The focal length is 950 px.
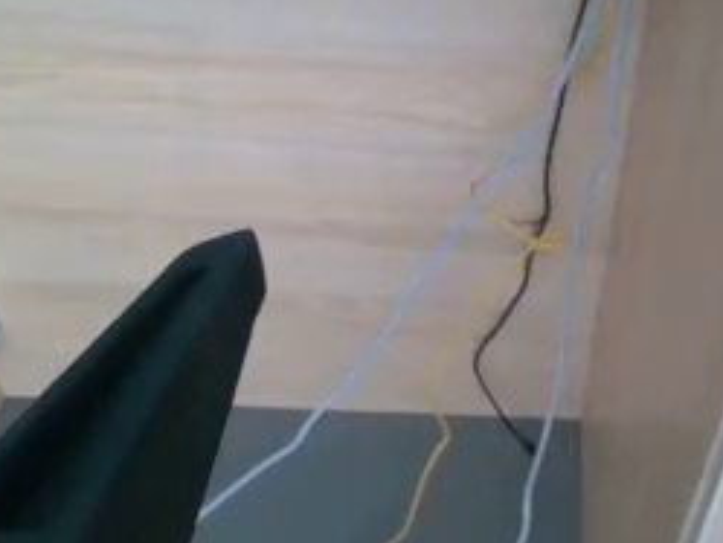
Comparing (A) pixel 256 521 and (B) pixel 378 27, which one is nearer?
(B) pixel 378 27

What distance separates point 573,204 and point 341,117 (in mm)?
242

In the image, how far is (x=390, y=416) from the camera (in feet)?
4.113

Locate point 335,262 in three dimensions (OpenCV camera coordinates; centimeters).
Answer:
(-2.3, -0.5, 109.9)

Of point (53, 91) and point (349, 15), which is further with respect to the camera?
point (53, 91)

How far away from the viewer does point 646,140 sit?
2.391ft

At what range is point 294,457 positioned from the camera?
1.233 metres

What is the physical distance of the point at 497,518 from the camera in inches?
45.06

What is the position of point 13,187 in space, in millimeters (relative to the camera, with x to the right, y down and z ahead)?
(-343, -82, 1101)

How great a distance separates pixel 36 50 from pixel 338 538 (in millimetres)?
598

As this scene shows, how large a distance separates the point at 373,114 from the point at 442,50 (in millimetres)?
101

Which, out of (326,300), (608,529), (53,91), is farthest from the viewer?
(326,300)

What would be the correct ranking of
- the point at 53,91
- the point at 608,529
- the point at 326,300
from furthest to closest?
1. the point at 326,300
2. the point at 53,91
3. the point at 608,529

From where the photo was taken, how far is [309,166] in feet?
3.332

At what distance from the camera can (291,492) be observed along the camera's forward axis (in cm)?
120.3

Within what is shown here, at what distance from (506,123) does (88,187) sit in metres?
0.436

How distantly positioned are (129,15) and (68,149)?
0.178 m

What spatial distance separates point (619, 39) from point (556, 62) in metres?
0.068

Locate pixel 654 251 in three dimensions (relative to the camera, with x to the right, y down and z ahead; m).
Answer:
(0.210, -0.013, 0.686)

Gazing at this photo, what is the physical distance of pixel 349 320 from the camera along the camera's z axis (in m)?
1.161

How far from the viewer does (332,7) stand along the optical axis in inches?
34.88

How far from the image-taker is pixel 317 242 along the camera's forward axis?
3.550 ft
